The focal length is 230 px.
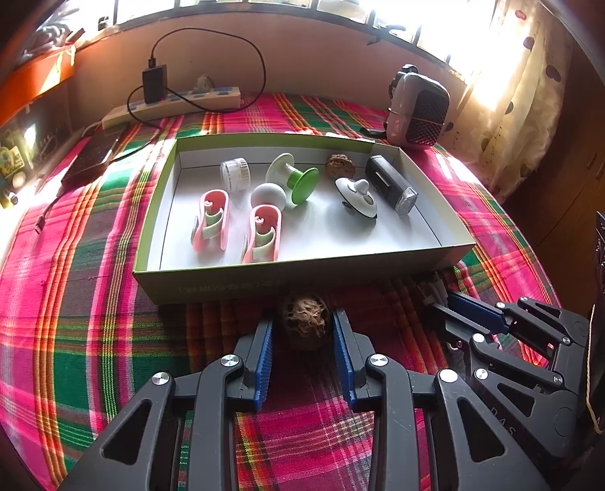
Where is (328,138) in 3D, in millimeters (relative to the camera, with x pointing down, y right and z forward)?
(-118, 26, 211)

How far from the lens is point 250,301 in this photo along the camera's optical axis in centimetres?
13.4

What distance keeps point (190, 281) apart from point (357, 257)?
0.288 feet

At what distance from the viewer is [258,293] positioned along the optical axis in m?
0.130

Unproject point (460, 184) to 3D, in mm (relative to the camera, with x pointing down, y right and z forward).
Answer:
(-119, 263, 309)

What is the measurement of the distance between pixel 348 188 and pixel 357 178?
2.43 inches

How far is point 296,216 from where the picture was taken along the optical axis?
0.182 meters

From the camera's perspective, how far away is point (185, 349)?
11.0 cm

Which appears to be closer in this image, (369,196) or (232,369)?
(232,369)

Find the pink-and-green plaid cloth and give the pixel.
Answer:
(76, 302)

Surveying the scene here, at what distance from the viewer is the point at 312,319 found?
108 mm

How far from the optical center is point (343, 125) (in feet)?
1.133

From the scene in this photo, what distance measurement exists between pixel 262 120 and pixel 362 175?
17.9 centimetres

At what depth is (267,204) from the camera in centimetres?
15.8

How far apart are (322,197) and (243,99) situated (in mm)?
323

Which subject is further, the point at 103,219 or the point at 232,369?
the point at 103,219

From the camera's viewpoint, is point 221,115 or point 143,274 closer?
point 143,274

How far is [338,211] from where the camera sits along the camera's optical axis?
19.5 cm
